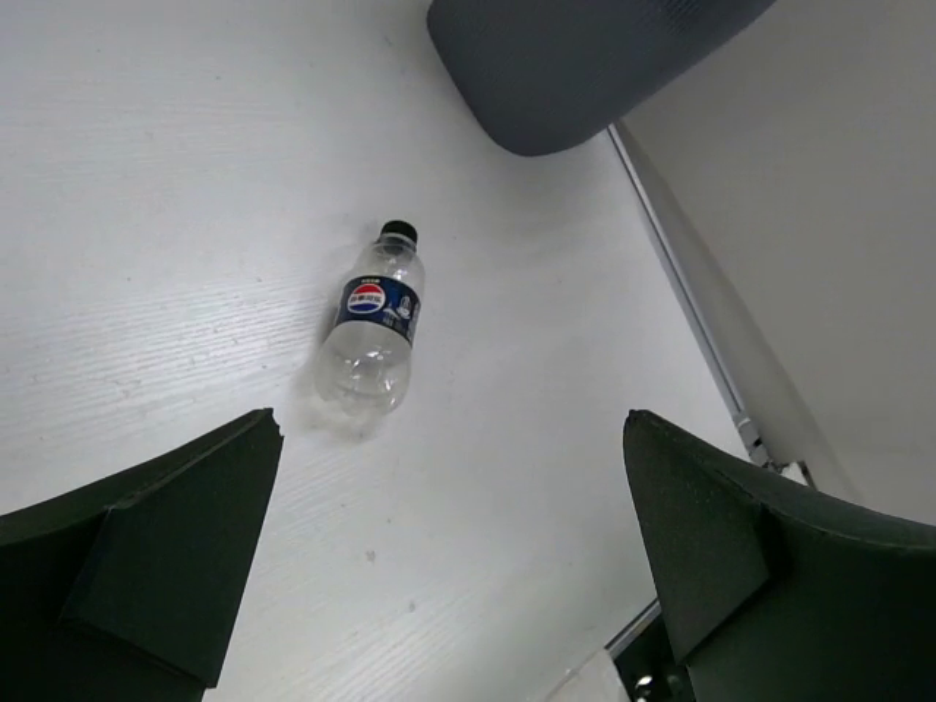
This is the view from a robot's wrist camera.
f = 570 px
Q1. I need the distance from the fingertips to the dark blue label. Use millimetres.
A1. 249 millimeters.

